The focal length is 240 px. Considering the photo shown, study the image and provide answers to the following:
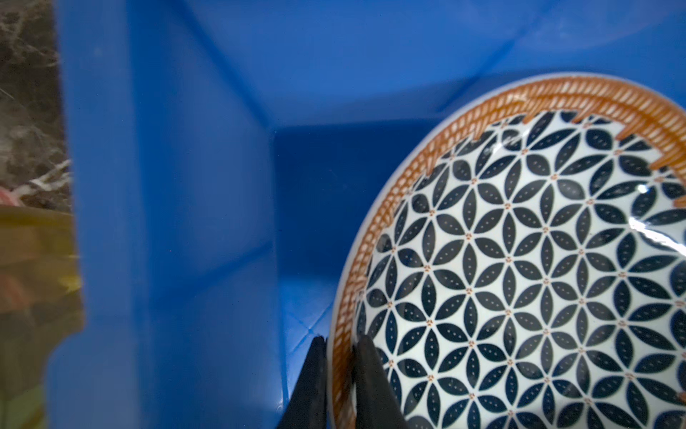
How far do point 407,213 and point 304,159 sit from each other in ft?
0.21

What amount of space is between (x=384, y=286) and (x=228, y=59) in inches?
4.26

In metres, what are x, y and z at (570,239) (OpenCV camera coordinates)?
(0.133, 0.014, 0.139)

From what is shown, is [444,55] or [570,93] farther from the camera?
[570,93]

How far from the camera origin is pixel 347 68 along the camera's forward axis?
0.08 metres

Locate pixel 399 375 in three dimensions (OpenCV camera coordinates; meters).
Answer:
(0.031, 0.079, 0.126)

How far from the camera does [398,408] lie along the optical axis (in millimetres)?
63

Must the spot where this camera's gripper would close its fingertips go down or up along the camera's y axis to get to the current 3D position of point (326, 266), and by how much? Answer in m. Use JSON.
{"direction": "up", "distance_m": 0.023}

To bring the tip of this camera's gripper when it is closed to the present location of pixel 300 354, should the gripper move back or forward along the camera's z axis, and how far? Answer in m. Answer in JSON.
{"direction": "forward", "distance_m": 0.044}

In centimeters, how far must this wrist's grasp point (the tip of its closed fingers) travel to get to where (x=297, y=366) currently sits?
5.8

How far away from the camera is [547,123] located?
0.384 feet

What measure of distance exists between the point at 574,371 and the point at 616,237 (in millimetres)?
76

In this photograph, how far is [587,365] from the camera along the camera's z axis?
140 mm

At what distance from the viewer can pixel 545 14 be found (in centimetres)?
6.3

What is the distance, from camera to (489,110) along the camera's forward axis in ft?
0.34

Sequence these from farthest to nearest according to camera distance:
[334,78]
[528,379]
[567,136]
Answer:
[528,379], [567,136], [334,78]

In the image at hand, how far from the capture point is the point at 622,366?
134 millimetres

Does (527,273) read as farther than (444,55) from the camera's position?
Yes

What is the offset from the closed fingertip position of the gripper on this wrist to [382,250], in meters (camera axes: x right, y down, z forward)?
(0.021, -0.034, 0.023)

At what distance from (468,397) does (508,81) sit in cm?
15.2

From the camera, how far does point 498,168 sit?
0.419 ft

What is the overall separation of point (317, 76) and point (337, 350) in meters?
0.09

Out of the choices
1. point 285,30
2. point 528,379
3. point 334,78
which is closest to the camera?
point 285,30

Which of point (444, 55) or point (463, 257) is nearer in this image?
point (444, 55)

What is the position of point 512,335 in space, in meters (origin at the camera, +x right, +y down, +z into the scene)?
(0.101, 0.066, 0.141)

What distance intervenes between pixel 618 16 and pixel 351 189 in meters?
0.11

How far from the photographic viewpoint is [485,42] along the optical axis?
0.07 meters
